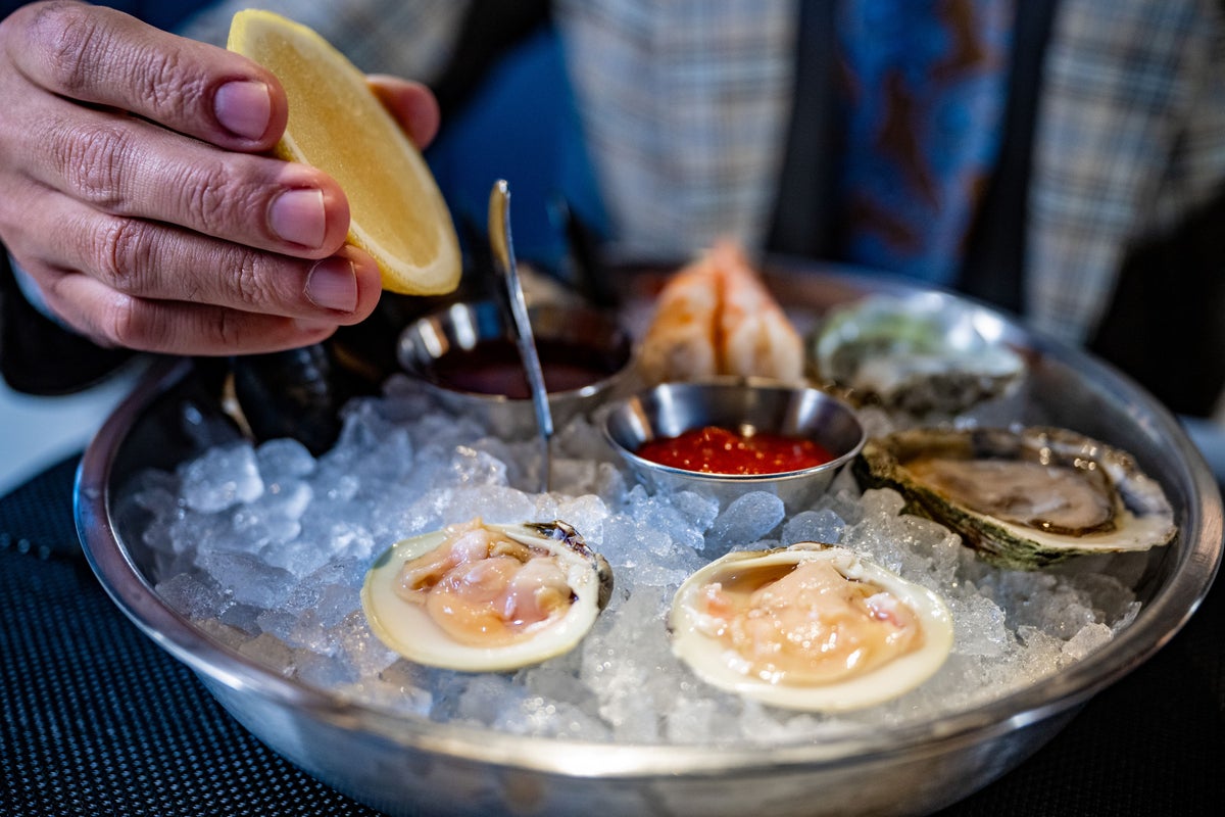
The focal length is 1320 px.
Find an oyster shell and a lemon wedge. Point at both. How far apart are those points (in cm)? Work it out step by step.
Oyster shell: at (1022, 490), depth ≈ 31.8 cm
Lemon wedge: at (356, 153), depth ≈ 30.6 cm
Difference in the image plane ≈ 17.6 cm
Depth difference = 31.8 - 30.6 = 1.2 cm
Straight-line distance = √(difference in the image plane² + depth difference²) = √(17.6² + 1.2²) = 17.6 cm
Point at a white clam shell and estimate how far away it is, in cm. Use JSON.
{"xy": [811, 694], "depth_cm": 24.4}
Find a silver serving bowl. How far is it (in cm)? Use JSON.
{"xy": [741, 418], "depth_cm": 33.4}
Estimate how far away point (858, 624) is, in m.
0.26
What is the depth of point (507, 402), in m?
0.33
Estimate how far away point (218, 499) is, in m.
0.32
